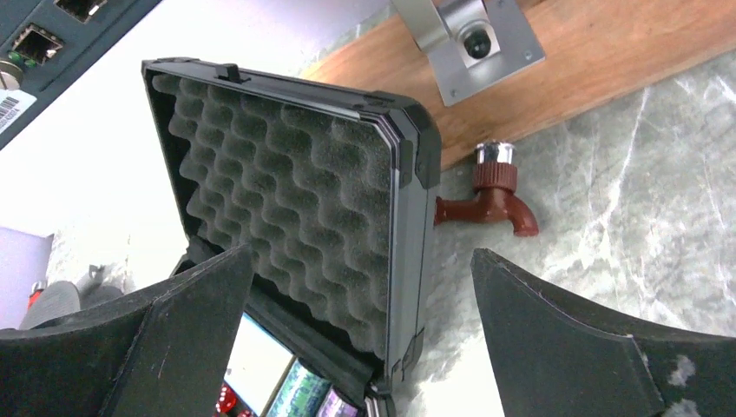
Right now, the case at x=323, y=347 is 198 mm from the gripper tips.
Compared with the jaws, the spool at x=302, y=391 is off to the left.
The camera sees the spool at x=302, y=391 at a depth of 327 mm.
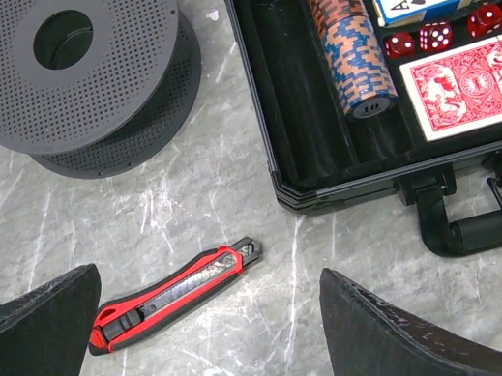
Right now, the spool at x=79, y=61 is 257 mm from the gripper tips.
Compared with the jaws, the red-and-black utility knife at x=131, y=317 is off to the left.
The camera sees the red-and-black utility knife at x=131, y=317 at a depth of 330 mm.
